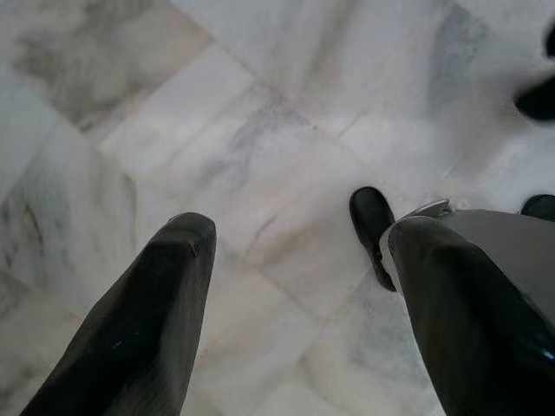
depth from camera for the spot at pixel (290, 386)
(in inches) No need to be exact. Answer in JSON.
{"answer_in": 27}
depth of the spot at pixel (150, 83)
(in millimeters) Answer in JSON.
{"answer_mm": 685}
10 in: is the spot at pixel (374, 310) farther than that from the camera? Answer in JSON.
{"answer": true}
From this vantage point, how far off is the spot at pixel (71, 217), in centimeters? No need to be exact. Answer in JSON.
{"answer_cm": 73}
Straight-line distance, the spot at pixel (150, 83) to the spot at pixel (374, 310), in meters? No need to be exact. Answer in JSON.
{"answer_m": 0.61}
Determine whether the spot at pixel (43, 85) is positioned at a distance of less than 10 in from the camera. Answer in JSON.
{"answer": false}
